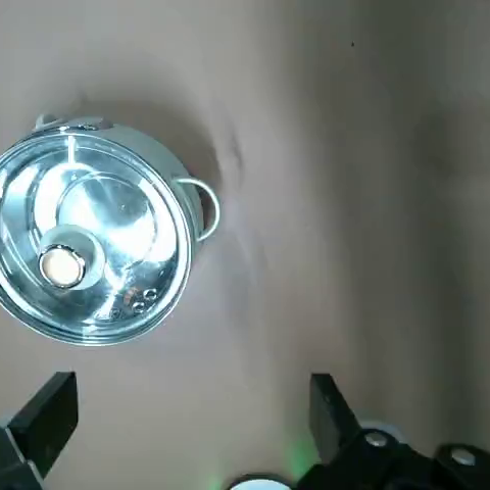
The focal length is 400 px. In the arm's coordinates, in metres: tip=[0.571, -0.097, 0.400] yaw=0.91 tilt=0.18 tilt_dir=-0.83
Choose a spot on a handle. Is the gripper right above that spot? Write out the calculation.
Handle: at (182, 181)
Where the gripper would land: (224, 199)
Error right in the image ≈ -0.046 m
Error up in the image ≈ 0.036 m
Image right, in the arm's axes = (cos(yaw), sin(yaw)) = (cos(0.91), sin(0.91)) = (0.614, 0.790)
Image up, in the arm's axes = (-sin(yaw), cos(yaw)) = (-0.790, 0.614)
Move = error right × image right + error up × image up = -0.046 × (0.614, 0.790) + 0.036 × (-0.790, 0.614) = (-0.057, -0.014) m
Target = tip + move = (0.571, -0.097) + (-0.057, -0.014) = (0.514, -0.111) m
Distance to move = √((-0.057)² + (-0.014)²) = 0.059 m
Lined up (within 0.02 m)? 0.059 ≥ 0.02, so no
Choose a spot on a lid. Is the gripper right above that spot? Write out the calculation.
Lid: at (80, 239)
Where the gripper would land: (224, 199)
Error right in the image ≈ -0.142 m
Error up in the image ≈ -0.013 m
Image right, in the arm's axes = (cos(yaw), sin(yaw)) = (cos(0.91), sin(0.91)) = (0.614, 0.790)
Image up, in the arm's axes = (-sin(yaw), cos(yaw)) = (-0.790, 0.614)
Move = error right × image right + error up × image up = -0.142 × (0.614, 0.790) + (-0.013) × (-0.790, 0.614) = (-0.077, -0.120) m
Target = tip + move = (0.571, -0.097) + (-0.077, -0.120) = (0.494, -0.217) m
Distance to move = √((-0.077)² + (-0.120)²) = 0.143 m
Lined up (within 0.02 m)? 0.143 ≥ 0.02, so no
